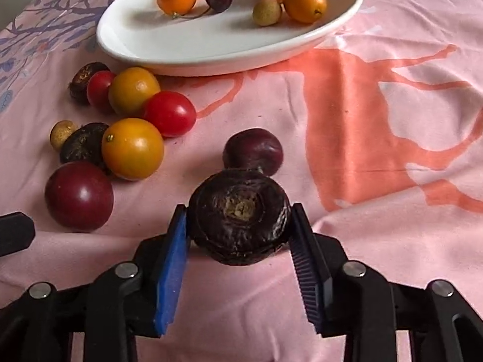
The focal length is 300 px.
Question: Relative to where the dark wrinkled fruit at [241, 224] is, is the white plate at [197, 46] closer to the lens or farther from it?
Answer: Farther.

Question: The dark wrinkled fruit at [241, 224] remains still. In the picture, must the white plate at [197, 46] travel down or up to get to it?
Answer: Down.

Question: Is the dark wrinkled fruit at [241, 224] thinner than 0.07 metres in width? Reply YES or NO.
Answer: YES.

